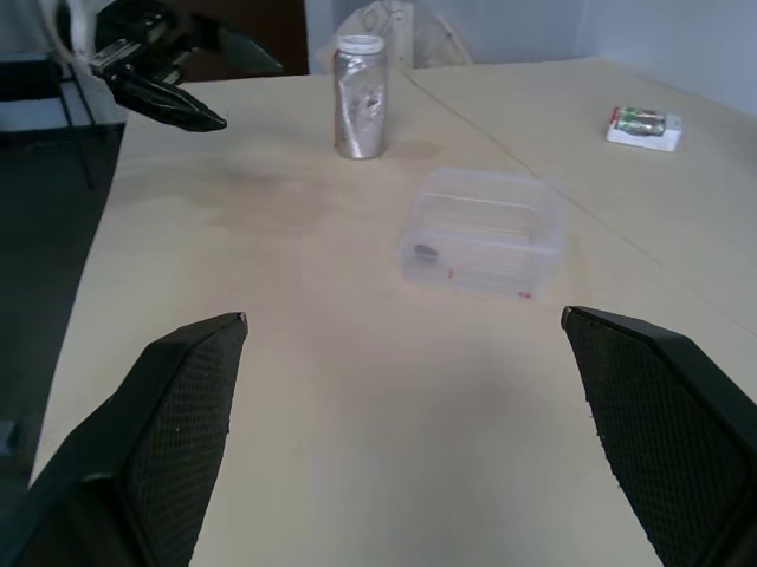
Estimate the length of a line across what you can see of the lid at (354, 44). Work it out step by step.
Physical size ~ 4.3 cm
Edges: (337, 44), (383, 44)
Apparent size = 383 - 337 = 46 px
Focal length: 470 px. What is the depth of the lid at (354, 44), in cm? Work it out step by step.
Depth = focal length * physical size / apparent size = 470 * 4.3 / 46 = 43.9 cm
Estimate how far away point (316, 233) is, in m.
0.369
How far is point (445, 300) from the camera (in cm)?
31.0
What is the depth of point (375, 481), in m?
0.207
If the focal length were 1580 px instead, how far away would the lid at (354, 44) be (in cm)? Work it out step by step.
Depth = focal length * physical size / apparent size = 1580 * 4.3 / 46 = 147.7 cm
